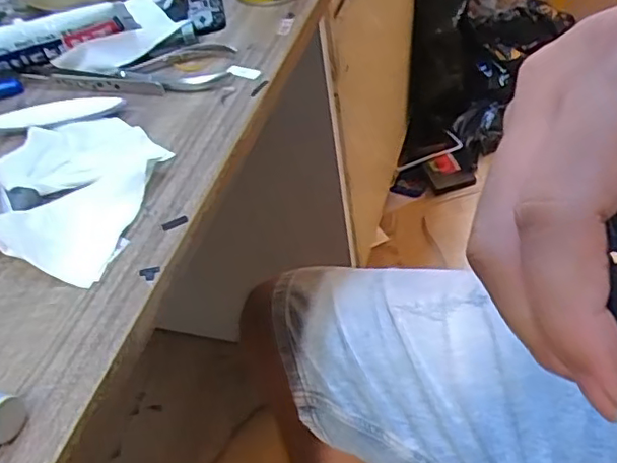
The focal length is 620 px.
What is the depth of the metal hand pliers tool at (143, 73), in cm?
41.6
